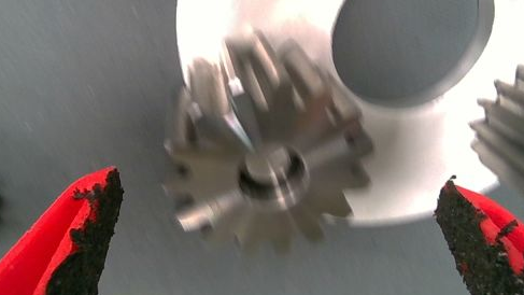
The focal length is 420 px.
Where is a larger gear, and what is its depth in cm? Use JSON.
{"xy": [268, 142], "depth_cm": 9.7}
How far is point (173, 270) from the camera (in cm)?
16.1
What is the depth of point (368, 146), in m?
0.103
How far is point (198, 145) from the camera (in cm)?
9.7
